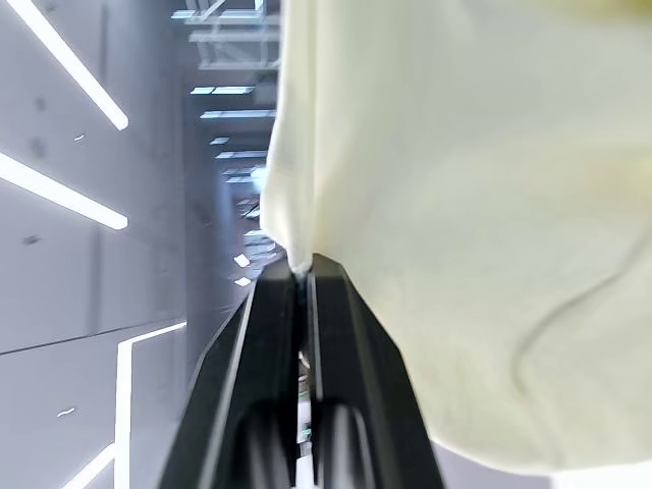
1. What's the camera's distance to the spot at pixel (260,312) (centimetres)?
Approx. 6.6cm.
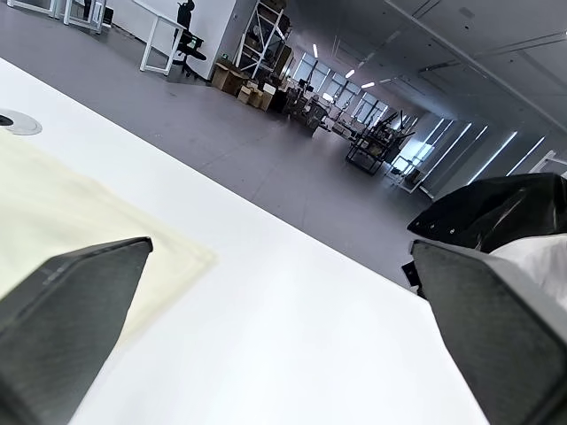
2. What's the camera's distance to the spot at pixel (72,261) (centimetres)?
Approx. 6.1cm.
